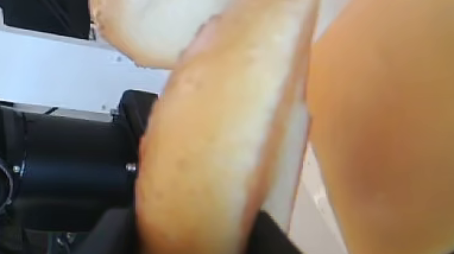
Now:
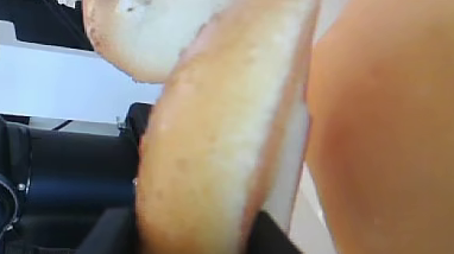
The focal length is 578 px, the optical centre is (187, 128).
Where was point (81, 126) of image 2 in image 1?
[70, 112]
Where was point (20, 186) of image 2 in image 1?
[15, 169]
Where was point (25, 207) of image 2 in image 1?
[19, 189]
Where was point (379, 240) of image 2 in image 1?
[382, 214]
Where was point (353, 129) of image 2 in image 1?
[359, 111]
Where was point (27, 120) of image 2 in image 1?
[13, 106]
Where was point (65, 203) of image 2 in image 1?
[59, 186]
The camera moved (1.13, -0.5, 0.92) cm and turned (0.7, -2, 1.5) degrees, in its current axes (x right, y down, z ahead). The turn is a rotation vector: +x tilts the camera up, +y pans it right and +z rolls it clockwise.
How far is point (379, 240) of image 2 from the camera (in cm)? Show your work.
Match in image 1: (382, 214)
Lens distortion: small
With the camera's turn undone = (382, 214) rotated by (-0.7, 2, -1.5) degrees = (407, 217)
Parallax in x = 407 - 379 = 28 px
Pixels from centre = 407 - 187 = 220 px
Depth = (focal length · move right - pixels from centre · move ahead) / parallax = (578 · 1.13 - 220 · 0.92) / 28 = (653.14 - 202.4) / 28 = 450.74 / 28 = 16.1 cm
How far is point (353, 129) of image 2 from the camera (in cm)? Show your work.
Match in image 1: (359, 111)
Lens distortion: small
With the camera's turn undone = (359, 111) rotated by (-0.7, 2, -1.5) degrees = (381, 113)
Parallax in x = 381 - 353 = 28 px
Pixels from centre = 381 - 187 = 194 px
Depth = (focal length · move right - pixels from centre · move ahead) / parallax = (578 · 1.13 - 194 · 0.92) / 28 = (653.14 - 178.48) / 28 = 474.66 / 28 = 17.0 cm
